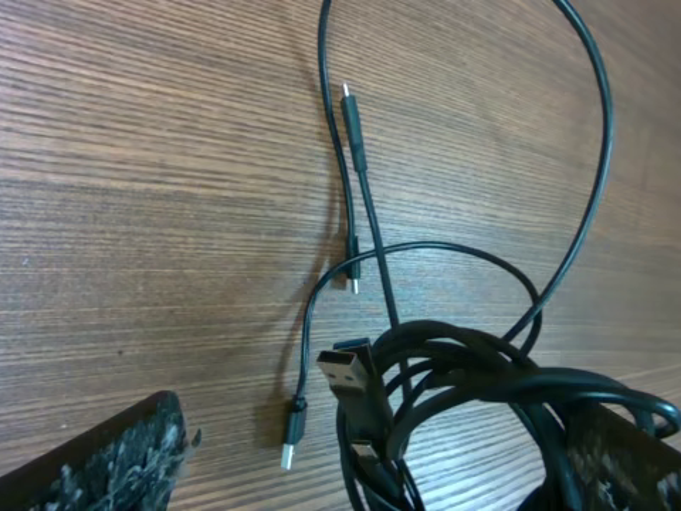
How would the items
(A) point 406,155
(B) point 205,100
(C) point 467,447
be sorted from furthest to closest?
(C) point 467,447 > (A) point 406,155 > (B) point 205,100

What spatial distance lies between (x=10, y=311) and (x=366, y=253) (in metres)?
0.14

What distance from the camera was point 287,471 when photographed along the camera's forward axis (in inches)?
8.95

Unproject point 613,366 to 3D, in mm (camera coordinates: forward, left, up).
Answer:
(374, -236, -96)

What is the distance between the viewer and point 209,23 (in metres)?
0.19

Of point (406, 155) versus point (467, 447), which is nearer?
point (406, 155)

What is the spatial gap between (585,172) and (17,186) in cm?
33.2

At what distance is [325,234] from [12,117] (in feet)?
0.41

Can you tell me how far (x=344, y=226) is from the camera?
0.749 ft

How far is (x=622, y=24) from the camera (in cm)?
32.8

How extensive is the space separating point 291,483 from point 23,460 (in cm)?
11.2

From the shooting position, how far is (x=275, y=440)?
0.729ft

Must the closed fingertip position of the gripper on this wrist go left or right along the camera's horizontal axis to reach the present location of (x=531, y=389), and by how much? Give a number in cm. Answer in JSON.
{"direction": "right", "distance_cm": 3.8}

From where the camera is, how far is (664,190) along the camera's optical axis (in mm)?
389

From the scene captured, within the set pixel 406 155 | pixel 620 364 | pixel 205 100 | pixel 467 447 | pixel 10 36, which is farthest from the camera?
pixel 620 364

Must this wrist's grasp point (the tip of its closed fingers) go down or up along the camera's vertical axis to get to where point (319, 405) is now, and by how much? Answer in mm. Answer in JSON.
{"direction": "down", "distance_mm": 41}

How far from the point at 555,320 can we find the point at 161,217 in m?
0.27

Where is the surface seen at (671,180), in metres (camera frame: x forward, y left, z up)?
(0.393, -0.304, 0.069)

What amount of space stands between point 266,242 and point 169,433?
0.12 m

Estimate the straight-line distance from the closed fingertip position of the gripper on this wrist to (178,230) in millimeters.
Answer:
128

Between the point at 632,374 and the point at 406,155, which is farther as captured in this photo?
the point at 632,374

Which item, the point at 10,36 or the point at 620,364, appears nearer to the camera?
the point at 10,36

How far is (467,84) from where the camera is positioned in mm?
258

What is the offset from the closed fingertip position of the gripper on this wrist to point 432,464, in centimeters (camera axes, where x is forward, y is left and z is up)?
(18.2, -4.8, -9.4)

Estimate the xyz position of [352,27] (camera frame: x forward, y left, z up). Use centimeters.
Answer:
(21.9, -0.6, 10.8)

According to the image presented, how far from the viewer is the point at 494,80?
269 millimetres

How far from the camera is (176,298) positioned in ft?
0.64
